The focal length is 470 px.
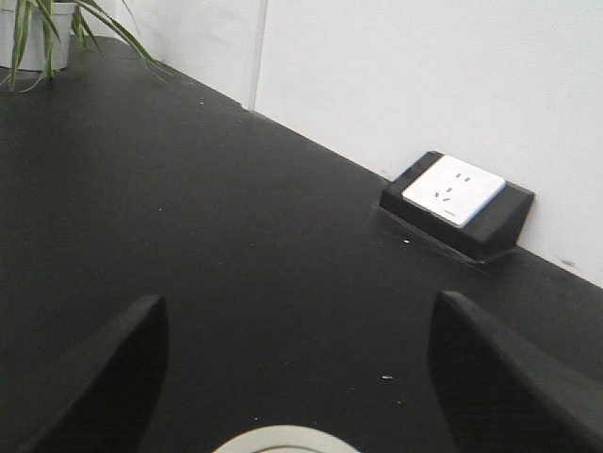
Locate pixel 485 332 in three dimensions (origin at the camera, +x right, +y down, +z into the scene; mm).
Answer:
(37, 25, 95)

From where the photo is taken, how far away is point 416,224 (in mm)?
561

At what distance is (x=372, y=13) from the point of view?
67.6 centimetres

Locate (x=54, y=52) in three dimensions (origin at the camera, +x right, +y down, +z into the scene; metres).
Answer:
(-0.486, -0.314, 0.925)

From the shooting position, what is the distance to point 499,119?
55.7cm

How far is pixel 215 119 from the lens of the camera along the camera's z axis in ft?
2.752

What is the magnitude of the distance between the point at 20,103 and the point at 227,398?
66.2cm

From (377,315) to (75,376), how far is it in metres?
0.339

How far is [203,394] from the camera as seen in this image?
29.8 centimetres

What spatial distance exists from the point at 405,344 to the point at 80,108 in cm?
65.9

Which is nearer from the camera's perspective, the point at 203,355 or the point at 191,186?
the point at 203,355

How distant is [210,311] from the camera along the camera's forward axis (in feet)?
1.212

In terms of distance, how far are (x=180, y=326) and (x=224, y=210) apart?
19.7 cm

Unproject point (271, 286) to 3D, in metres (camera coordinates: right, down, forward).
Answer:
(-0.026, 0.066, 0.412)

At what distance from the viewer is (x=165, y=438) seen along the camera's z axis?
267 mm

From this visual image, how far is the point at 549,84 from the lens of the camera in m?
0.506

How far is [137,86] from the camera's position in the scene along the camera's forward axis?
952mm

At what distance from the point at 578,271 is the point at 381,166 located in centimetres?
30.1

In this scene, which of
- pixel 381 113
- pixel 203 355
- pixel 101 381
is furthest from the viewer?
pixel 381 113

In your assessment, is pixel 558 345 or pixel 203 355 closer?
pixel 203 355

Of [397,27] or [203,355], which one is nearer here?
[203,355]

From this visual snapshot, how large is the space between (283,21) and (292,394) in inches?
27.40

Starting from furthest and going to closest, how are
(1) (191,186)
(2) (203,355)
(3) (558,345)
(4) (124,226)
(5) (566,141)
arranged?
1. (1) (191,186)
2. (5) (566,141)
3. (4) (124,226)
4. (3) (558,345)
5. (2) (203,355)
